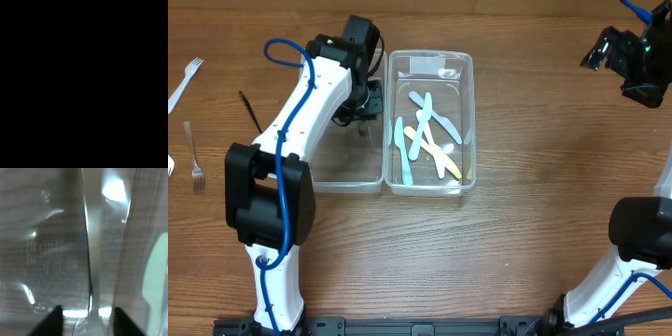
In the camera picture, the vertical way to aim at the thin metal fork at [89, 315] is down.
